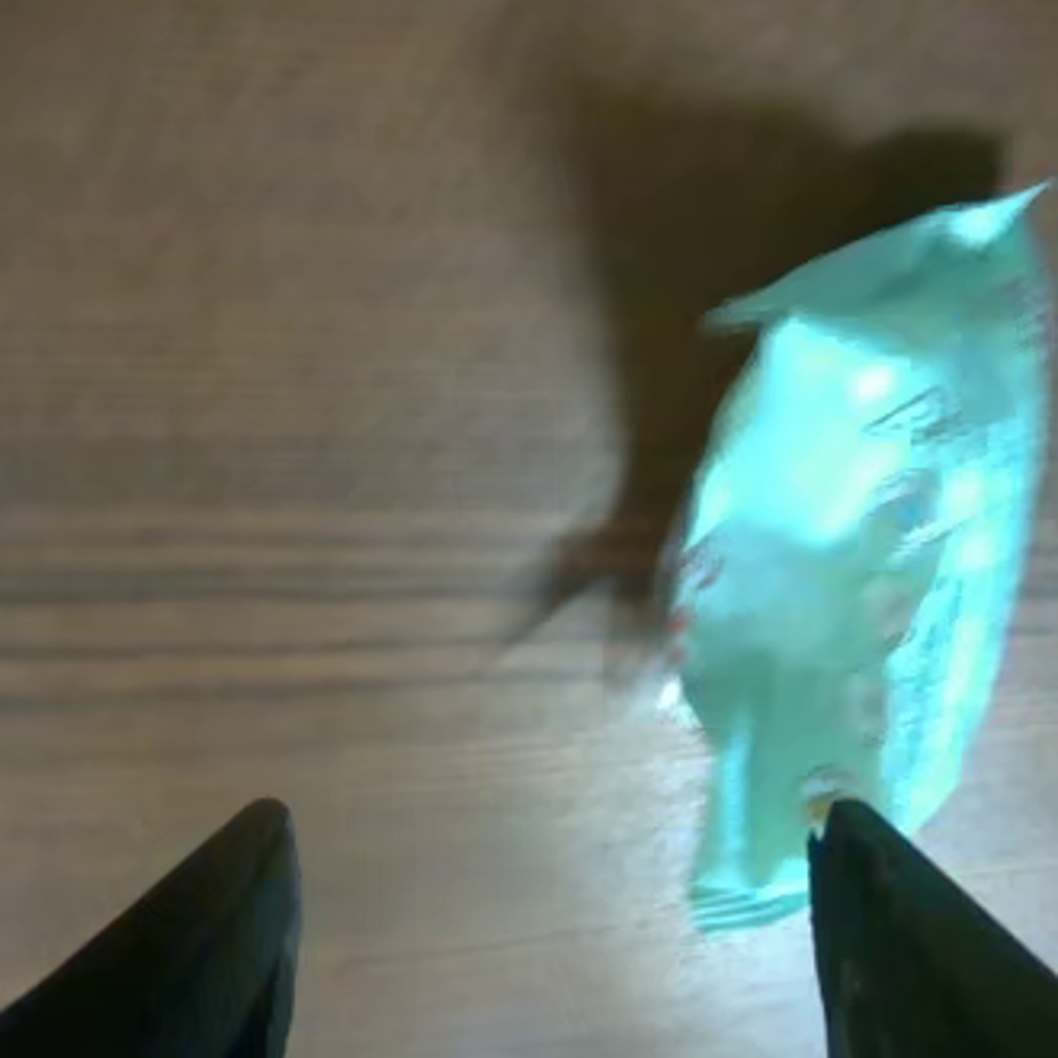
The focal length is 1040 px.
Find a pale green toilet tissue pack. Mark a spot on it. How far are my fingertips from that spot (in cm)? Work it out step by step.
Where the fingertips would meet: pixel (540, 860), depth ~ 9.5 cm
Pale green toilet tissue pack: pixel (848, 562), depth ~ 15.5 cm
Forward = object depth - fingertip depth = 15.5 - 9.5 = 6.0 cm
Right of the fingertips ~ 4.6 cm
Down from the fingertips ~ -2.2 cm
Total distance = sqrt(forward**2 + right**2 + down**2) = sqrt(6.0**2 + 4.6**2 + (-2.2)**2) = 7.9 cm
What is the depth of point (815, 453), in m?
0.150
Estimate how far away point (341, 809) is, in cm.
20.2
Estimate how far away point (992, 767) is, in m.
0.243
